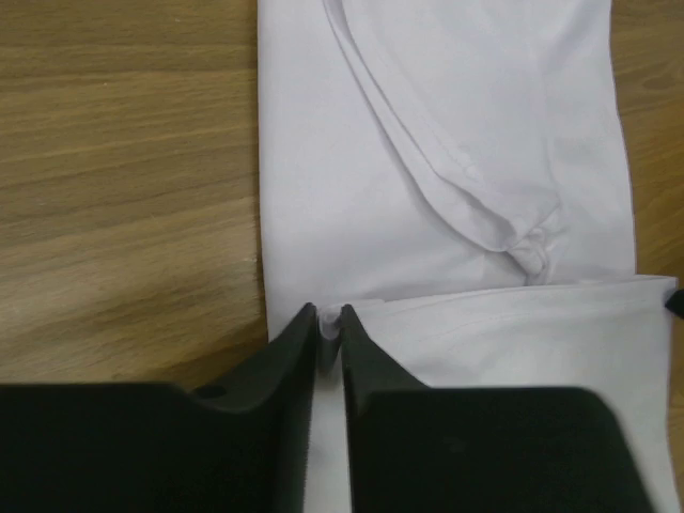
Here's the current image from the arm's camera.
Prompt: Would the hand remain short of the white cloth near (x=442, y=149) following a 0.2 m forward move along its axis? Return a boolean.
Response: False

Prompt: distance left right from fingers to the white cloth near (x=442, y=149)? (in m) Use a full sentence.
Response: The sideways correction needed to align the end effector with the white cloth near (x=442, y=149) is 0.054 m to the right.

